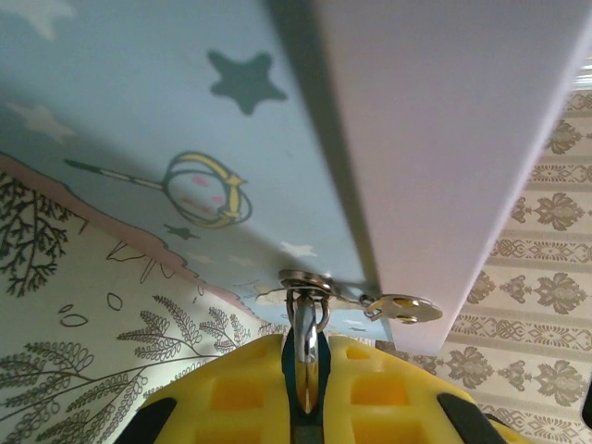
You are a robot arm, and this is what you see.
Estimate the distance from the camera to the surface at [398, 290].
79 millimeters
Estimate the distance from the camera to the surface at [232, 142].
45 millimeters
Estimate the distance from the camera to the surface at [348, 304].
93 millimeters
